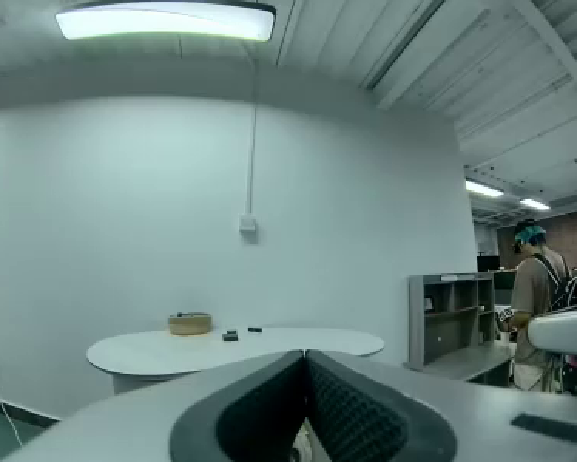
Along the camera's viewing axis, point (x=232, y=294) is 128.4 cm out.
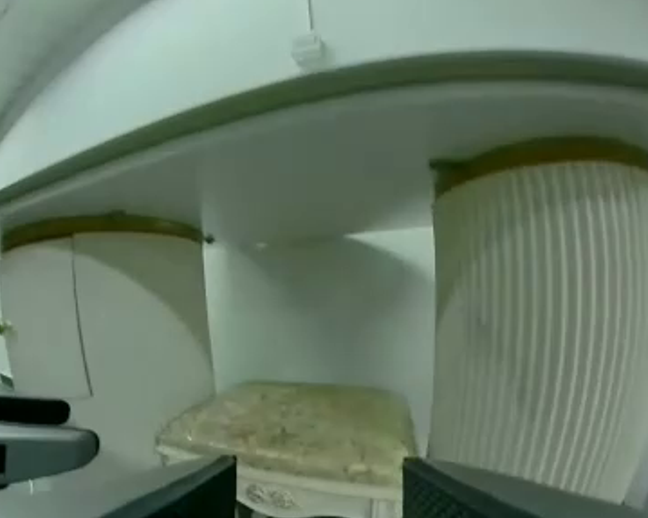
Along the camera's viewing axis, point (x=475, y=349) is 23.0 cm out.
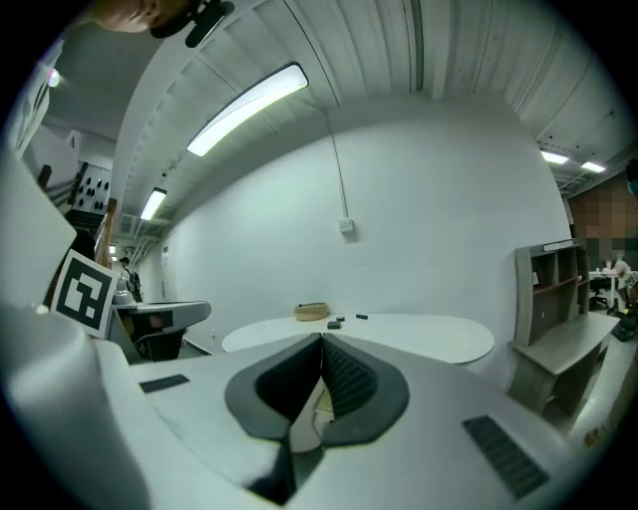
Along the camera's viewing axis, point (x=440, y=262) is 78.8 cm out.
